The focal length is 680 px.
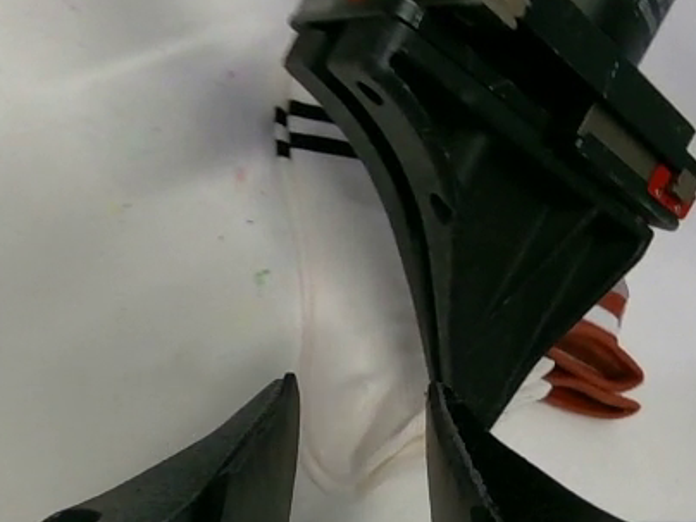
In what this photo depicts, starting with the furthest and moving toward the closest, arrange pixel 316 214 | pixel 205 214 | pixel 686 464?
pixel 686 464 > pixel 316 214 > pixel 205 214

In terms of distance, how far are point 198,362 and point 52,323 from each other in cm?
4.2

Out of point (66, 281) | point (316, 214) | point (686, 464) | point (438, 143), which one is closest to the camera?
point (438, 143)

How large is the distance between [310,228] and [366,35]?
11.2cm

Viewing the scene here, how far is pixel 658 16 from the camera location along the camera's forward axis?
16.4 cm

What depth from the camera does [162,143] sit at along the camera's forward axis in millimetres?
232

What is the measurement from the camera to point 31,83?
8.56 inches

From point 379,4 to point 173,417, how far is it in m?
0.126

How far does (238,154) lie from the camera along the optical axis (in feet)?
0.807

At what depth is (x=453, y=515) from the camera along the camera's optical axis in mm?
90

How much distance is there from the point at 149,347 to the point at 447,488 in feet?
0.413

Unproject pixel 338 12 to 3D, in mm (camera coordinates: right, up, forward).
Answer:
(-2, 56, 157)

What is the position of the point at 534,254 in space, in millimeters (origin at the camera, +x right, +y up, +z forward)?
(52, 2, 184)

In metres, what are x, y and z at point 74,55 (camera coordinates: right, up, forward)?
(-0.088, 0.066, 0.229)

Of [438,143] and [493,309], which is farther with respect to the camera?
[493,309]

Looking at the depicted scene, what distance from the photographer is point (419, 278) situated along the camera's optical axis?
0.189 m

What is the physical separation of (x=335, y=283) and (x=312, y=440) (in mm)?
58

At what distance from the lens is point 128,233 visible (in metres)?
0.213

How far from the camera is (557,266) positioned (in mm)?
187

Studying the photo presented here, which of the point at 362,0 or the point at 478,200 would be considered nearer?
the point at 362,0

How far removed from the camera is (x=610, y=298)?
301 millimetres

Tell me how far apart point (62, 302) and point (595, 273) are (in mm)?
152

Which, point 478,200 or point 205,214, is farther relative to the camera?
point 205,214
